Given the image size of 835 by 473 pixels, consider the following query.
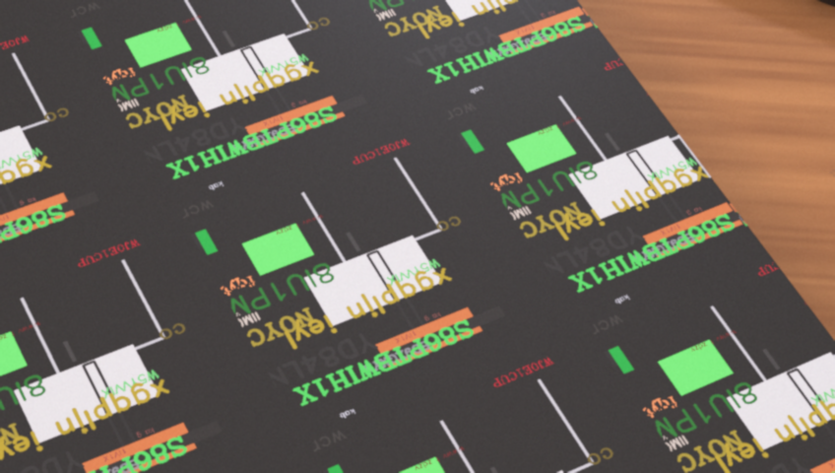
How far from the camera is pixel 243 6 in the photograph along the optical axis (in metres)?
0.46

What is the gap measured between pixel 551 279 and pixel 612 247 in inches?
0.61

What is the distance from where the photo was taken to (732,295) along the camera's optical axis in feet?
1.38

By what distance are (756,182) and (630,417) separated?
8.0 centimetres

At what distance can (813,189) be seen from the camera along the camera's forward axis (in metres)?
0.46

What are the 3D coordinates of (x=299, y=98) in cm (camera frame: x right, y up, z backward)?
(-2.6, 3.0, -44.7)

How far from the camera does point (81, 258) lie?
0.42 m

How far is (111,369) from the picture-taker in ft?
1.32

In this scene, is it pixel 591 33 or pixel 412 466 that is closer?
pixel 412 466

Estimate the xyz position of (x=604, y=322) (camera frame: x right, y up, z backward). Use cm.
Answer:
(3.8, -1.7, -41.5)

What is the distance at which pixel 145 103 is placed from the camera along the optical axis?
1.458 ft

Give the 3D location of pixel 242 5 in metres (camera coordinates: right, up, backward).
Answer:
(-0.039, 0.052, -0.463)

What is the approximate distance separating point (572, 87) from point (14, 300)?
130 millimetres

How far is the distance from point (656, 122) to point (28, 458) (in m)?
0.15

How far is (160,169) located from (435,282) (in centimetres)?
6.4

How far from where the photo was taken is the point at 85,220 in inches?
16.72

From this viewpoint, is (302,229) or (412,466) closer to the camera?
(412,466)

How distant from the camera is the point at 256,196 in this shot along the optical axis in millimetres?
430

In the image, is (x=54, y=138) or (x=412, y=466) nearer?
(x=412, y=466)

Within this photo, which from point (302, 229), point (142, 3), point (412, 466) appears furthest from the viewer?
point (142, 3)

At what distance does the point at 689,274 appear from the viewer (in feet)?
1.39

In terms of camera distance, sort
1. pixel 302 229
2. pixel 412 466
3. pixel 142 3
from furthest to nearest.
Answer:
1. pixel 142 3
2. pixel 302 229
3. pixel 412 466
